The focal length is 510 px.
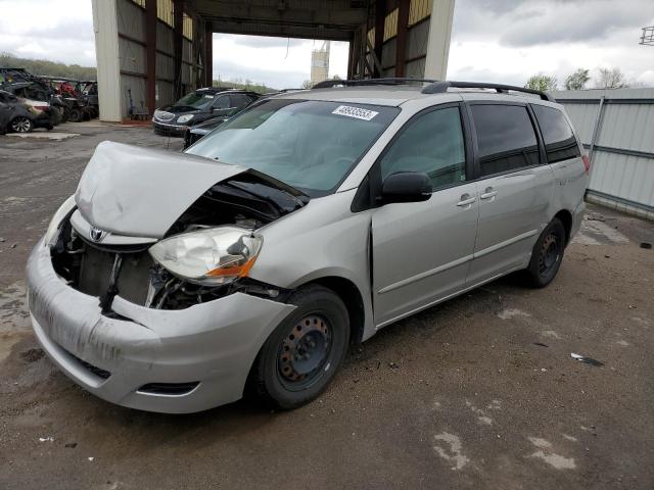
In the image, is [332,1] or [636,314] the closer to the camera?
[636,314]

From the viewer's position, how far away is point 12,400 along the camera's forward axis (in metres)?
2.75

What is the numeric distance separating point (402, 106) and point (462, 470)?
2168 mm

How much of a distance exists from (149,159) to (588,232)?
6974 millimetres

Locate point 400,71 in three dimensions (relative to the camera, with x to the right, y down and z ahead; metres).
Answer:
(3.59, -8.50, 25.22)

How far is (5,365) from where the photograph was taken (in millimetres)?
3070

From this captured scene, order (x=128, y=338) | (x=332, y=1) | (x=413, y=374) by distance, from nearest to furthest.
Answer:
(x=128, y=338) < (x=413, y=374) < (x=332, y=1)

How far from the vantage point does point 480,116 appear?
384cm

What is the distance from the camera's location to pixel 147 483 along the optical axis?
2.26 metres

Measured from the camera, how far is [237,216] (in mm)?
2662

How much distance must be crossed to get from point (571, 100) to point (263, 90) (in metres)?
54.3

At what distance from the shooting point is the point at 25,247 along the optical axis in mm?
5270

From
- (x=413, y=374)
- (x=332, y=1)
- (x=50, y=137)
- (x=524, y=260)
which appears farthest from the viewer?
(x=332, y=1)

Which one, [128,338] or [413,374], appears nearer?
[128,338]

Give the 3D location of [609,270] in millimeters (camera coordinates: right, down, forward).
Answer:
(3231, 286, 5875)

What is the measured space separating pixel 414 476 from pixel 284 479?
23.8 inches

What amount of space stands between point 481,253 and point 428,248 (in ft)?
2.42

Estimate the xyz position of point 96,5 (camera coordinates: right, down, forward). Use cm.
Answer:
(-917, -954, 2045)

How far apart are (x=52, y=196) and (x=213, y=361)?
21.2 ft

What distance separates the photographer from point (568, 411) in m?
3.01

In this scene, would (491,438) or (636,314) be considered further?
(636,314)

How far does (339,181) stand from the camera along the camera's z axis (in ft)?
9.71

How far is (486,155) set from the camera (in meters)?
3.82
